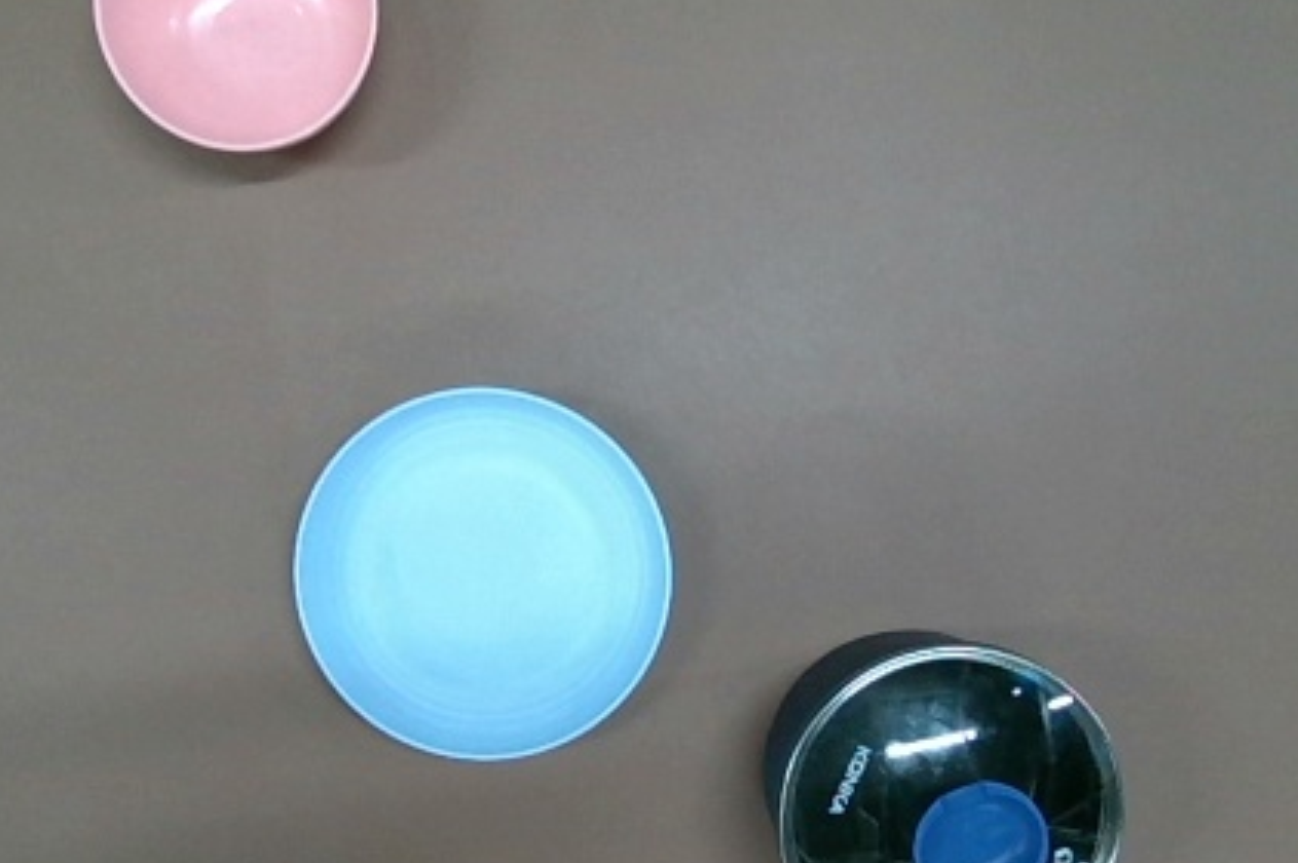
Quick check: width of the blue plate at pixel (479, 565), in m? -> Side to side, the width of the blue plate at pixel (479, 565) is about 0.197 m.
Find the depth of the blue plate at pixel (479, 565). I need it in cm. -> The camera sees the blue plate at pixel (479, 565) at a depth of 63.6 cm.
